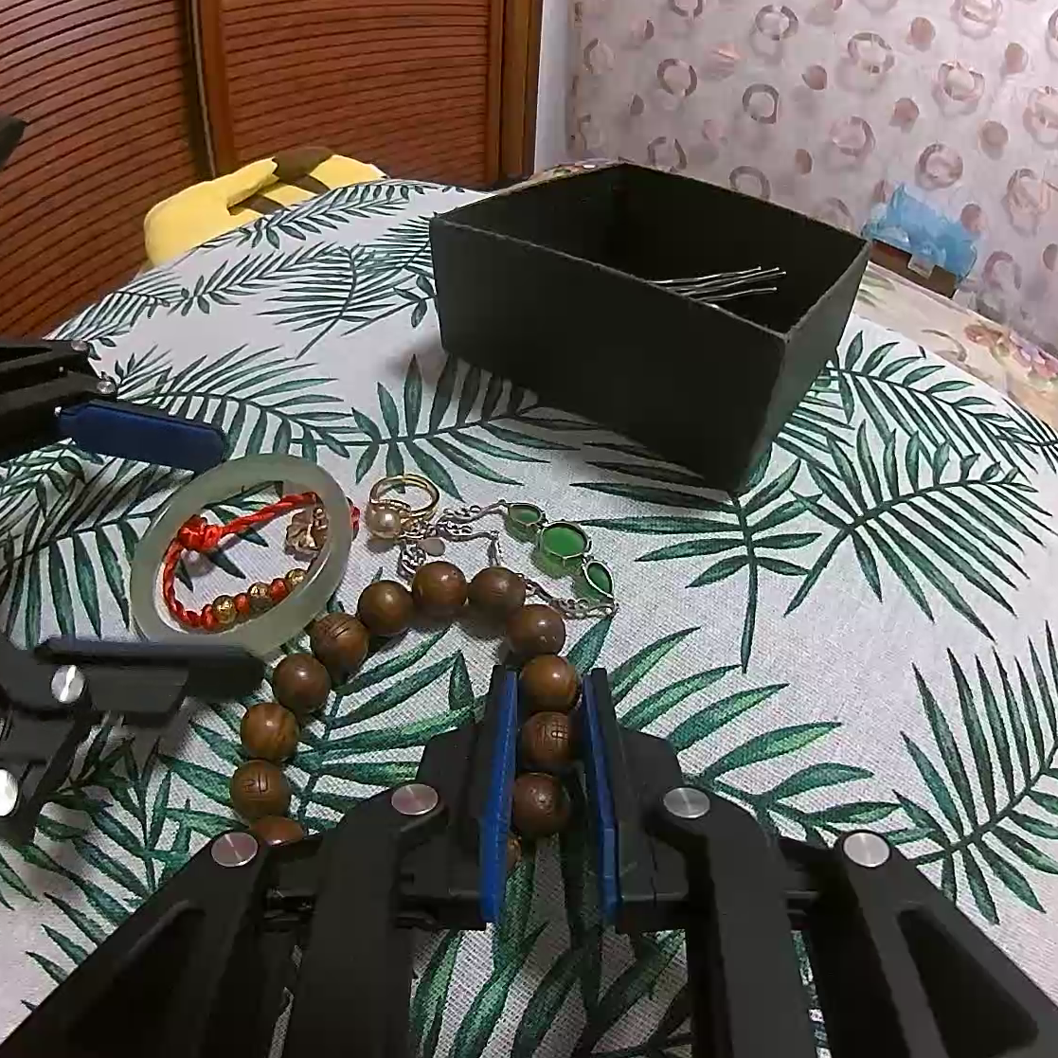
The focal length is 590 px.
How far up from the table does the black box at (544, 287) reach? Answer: 56 millimetres.
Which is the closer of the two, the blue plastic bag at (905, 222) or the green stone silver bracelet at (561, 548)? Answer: The green stone silver bracelet.
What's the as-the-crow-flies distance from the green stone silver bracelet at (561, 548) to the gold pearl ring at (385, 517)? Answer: 51 millimetres.
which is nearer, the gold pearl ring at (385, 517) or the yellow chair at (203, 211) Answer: The gold pearl ring.
